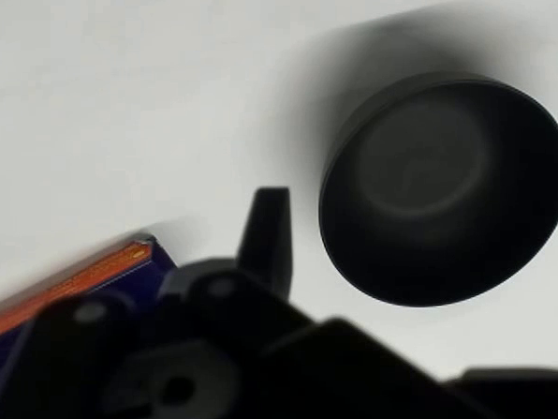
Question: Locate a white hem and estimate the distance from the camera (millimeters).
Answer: No white hem visible

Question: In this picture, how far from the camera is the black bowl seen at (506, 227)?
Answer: 455 mm

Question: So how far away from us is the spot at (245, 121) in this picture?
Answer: 444 mm

